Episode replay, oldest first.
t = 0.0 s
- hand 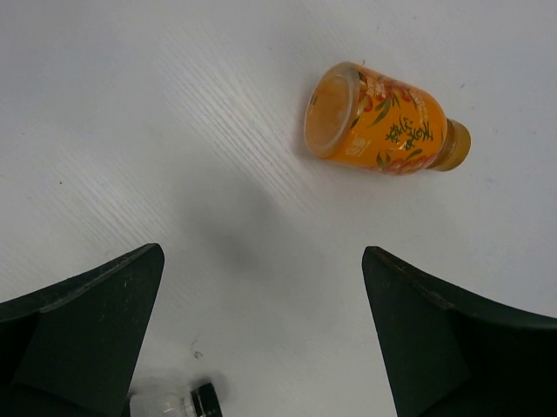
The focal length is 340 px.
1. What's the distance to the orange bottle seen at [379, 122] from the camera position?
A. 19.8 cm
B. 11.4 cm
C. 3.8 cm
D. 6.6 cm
A
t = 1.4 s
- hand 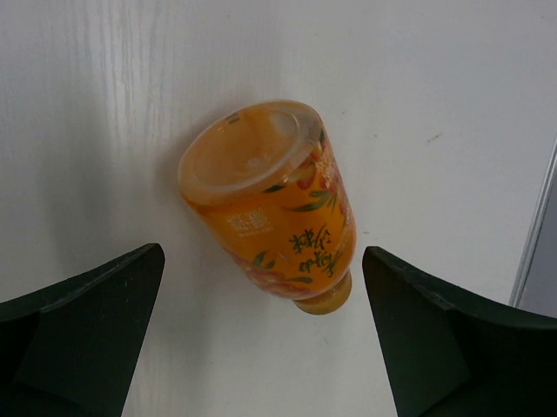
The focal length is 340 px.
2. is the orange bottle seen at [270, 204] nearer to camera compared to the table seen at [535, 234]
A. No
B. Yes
B
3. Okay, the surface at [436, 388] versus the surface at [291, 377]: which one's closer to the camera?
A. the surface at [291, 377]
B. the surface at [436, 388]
B
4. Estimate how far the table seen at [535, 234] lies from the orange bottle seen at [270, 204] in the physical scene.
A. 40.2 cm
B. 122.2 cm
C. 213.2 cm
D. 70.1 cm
A
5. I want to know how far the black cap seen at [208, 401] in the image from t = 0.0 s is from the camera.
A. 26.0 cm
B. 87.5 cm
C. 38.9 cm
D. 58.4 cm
A
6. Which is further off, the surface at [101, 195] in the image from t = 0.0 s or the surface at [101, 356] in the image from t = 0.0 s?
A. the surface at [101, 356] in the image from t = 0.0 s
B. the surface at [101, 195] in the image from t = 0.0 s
B
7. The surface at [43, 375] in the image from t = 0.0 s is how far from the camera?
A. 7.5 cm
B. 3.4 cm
A
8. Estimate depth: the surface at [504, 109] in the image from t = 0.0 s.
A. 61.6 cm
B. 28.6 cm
B
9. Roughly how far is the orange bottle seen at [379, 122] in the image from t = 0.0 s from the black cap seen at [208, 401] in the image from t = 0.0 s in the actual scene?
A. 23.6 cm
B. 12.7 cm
A
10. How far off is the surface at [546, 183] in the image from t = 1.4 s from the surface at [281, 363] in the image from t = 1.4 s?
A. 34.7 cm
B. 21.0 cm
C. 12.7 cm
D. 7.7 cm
A
